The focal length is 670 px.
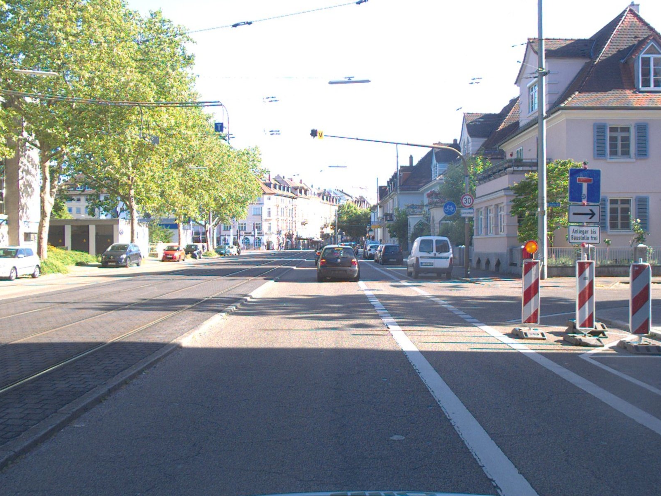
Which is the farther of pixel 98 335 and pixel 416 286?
pixel 416 286

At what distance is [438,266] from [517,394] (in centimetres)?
2188

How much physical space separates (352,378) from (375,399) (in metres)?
1.01

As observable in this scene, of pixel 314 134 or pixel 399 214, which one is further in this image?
pixel 399 214

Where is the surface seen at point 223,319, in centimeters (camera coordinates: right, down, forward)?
(-212, 135, 1333)

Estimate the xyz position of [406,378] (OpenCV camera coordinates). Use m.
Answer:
(0.88, 1.43, 7.65)

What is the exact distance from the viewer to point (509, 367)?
848 centimetres

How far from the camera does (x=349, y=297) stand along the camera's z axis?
18556 millimetres

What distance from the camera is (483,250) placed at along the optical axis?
36.0m

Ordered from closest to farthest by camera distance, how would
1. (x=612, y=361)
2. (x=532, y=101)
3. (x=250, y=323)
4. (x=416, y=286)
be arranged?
(x=612, y=361)
(x=250, y=323)
(x=416, y=286)
(x=532, y=101)

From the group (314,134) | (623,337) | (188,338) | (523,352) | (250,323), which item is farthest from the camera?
(314,134)

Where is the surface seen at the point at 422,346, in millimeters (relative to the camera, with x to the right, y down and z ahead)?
(1374, 1401, 9918)

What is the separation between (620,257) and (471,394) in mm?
25282

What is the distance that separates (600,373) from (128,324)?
25.6 feet

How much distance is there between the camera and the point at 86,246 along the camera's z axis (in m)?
62.6

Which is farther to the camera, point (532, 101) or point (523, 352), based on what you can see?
point (532, 101)

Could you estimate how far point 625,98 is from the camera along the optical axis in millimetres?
29217

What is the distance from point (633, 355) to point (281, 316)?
6907 mm

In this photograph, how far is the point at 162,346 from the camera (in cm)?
941

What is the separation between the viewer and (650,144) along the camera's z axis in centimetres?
2932

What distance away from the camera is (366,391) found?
274 inches

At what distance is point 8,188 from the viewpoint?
4276 centimetres

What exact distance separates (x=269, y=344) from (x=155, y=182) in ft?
171
